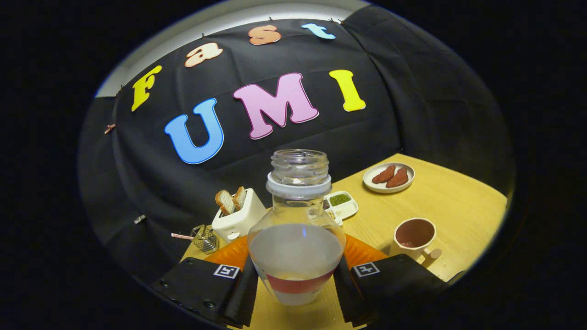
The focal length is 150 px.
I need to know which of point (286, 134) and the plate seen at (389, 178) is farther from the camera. point (286, 134)
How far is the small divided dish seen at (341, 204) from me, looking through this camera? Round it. 19 inches
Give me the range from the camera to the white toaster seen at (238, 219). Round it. 13 inches
